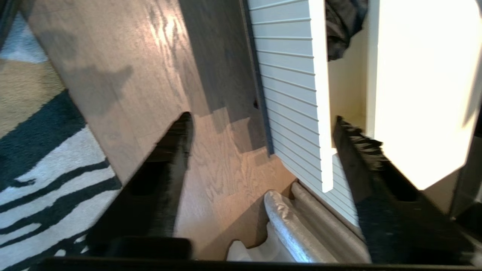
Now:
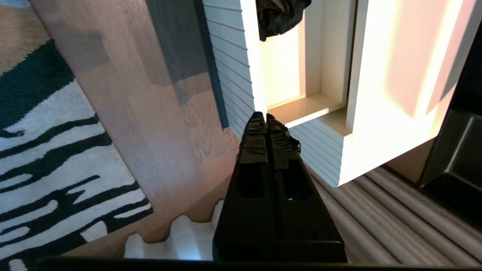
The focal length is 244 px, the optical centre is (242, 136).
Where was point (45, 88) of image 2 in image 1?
[58, 136]
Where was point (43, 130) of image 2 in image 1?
[54, 177]
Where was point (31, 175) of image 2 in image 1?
[39, 224]
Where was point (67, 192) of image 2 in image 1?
[76, 241]
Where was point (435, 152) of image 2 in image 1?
[464, 181]
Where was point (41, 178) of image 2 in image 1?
[49, 227]
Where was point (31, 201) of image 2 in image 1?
[38, 252]
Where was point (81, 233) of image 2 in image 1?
out of view
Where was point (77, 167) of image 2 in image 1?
[86, 213]
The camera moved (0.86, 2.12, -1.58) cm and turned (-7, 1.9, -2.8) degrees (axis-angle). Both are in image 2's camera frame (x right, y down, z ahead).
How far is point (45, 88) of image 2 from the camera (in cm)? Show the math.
Match in image 1: (58, 136)
Lens distortion: small
With the camera's turn undone = (58, 136) rotated by (7, -1.9, 2.8) degrees = (44, 96)
Parallax in y = 96 - 88 = 8 px, too small to triangulate
Depth by eye ≈ 55.9 cm
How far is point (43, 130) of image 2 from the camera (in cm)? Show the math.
Match in image 1: (54, 177)
Lens distortion: small
With the camera's turn undone = (54, 177) rotated by (7, -1.9, 2.8) degrees = (42, 138)
Parallax in y = 138 - 130 = 8 px, too small to triangulate
Depth by eye ≈ 59.6 cm
